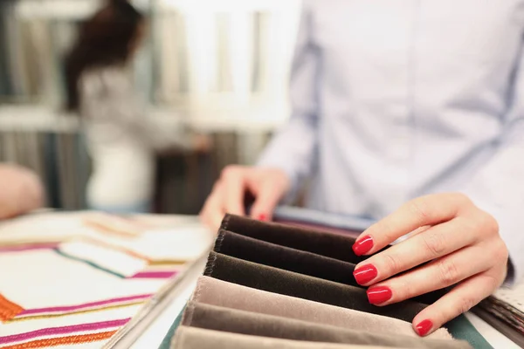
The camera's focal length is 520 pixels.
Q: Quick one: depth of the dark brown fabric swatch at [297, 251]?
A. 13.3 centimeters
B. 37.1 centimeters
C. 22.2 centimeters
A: B
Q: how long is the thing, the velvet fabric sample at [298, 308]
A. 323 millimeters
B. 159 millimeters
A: B
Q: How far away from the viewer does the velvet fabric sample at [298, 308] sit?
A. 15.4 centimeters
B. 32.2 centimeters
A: B
